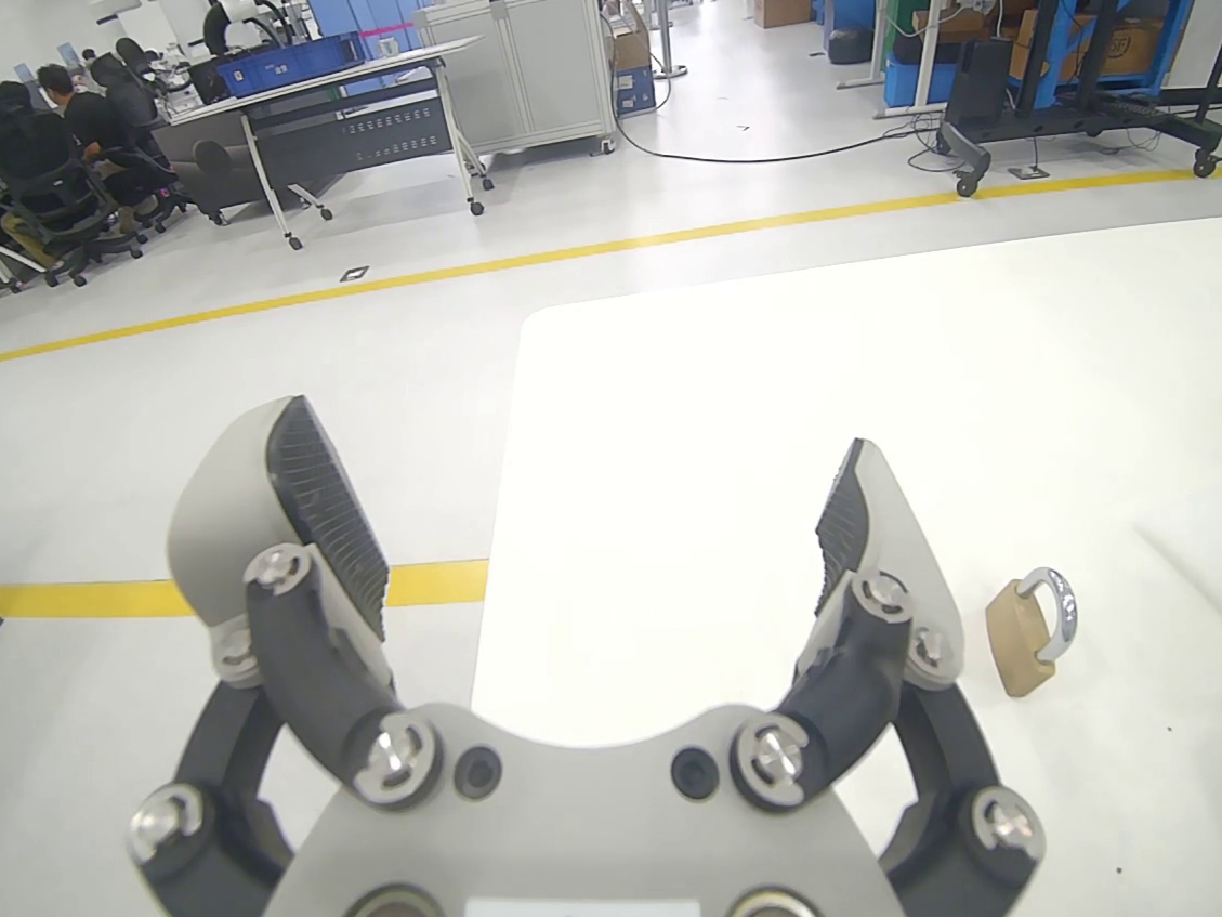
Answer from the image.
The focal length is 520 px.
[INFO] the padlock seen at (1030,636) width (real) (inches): 1.7
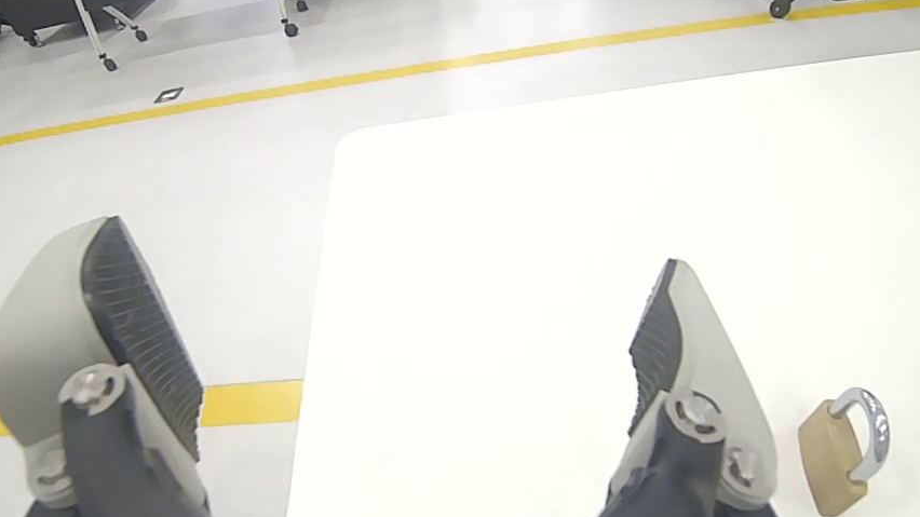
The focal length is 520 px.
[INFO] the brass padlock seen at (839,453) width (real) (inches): 1.6
